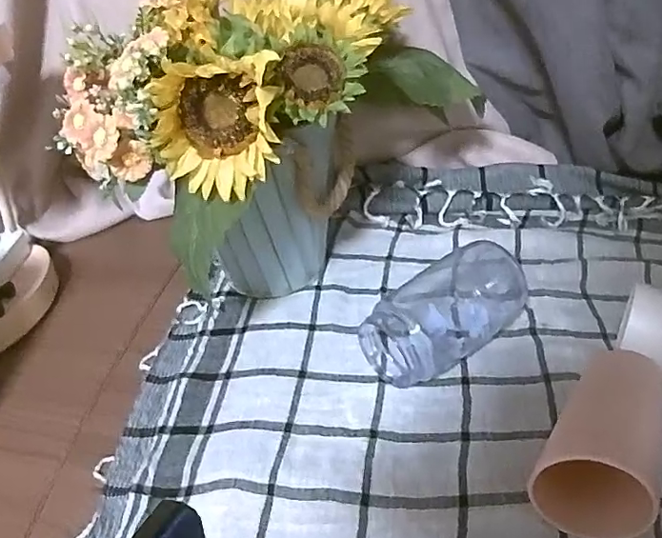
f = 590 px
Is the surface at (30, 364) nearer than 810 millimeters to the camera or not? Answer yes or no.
Yes.
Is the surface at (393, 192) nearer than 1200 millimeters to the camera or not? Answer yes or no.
Yes.
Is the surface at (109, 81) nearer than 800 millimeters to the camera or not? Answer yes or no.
Yes.
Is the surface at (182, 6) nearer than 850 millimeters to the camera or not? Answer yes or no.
Yes.
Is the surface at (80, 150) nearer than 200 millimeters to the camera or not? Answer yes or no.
No.
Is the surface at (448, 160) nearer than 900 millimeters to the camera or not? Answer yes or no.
Yes.
